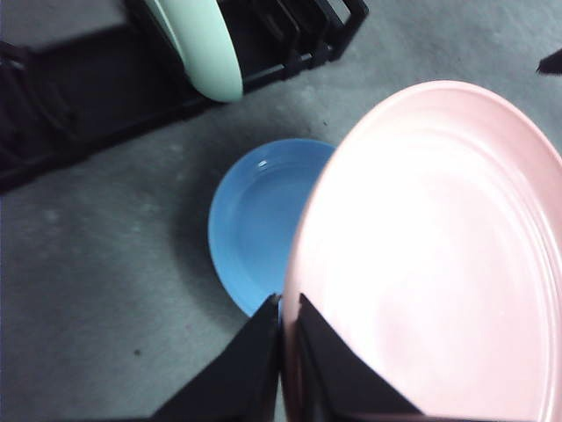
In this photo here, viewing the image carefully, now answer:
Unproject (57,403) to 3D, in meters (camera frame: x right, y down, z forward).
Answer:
(-0.174, 0.145, 0.301)

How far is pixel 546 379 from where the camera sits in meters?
0.205

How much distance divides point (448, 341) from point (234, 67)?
0.232 m

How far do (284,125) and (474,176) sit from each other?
27.4 cm

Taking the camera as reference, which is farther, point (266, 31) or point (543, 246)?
point (266, 31)

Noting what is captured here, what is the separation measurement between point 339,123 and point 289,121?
0.062 metres

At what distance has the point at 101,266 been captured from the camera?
1.120ft

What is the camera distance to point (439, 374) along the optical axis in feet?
0.541

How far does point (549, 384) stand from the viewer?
0.676 ft

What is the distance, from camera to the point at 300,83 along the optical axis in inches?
18.57

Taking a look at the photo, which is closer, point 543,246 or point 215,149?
point 543,246

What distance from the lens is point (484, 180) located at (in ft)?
0.677

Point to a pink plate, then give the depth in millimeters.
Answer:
(439, 255), 202 millimeters

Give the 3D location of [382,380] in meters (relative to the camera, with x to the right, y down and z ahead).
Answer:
(0.018, 0.033, 0.077)

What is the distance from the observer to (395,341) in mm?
157

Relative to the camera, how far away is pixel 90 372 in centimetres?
31.4

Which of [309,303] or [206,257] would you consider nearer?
[309,303]

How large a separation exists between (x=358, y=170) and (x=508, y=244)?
0.118 m
